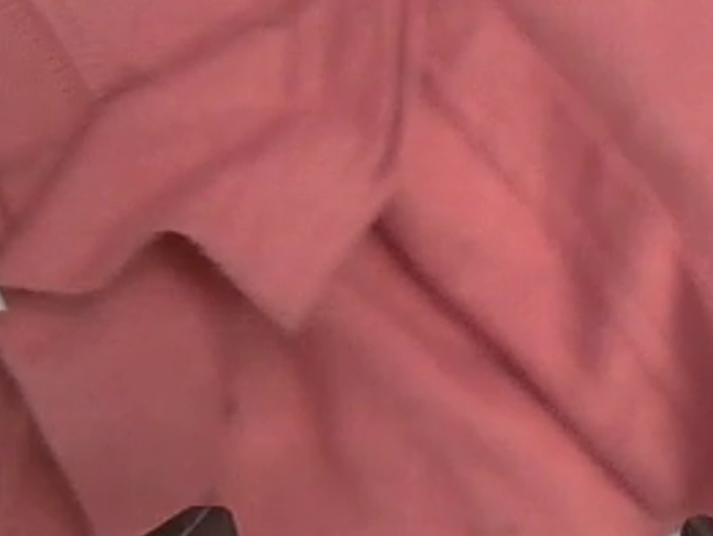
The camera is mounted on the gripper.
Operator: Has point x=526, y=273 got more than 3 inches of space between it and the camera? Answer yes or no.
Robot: Yes.
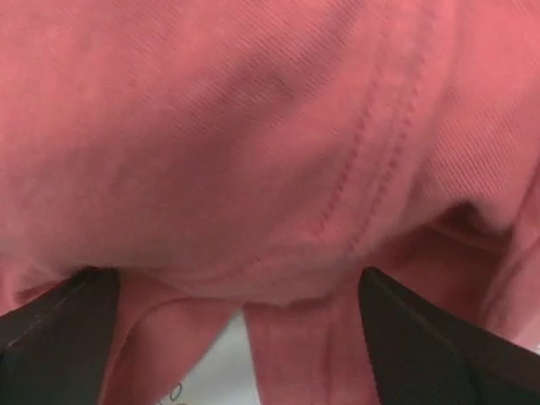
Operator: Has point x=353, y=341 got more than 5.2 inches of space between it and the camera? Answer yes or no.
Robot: Yes.
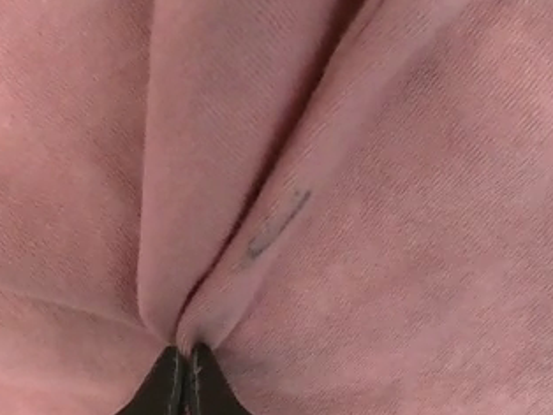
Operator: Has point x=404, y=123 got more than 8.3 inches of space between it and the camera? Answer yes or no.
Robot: No.
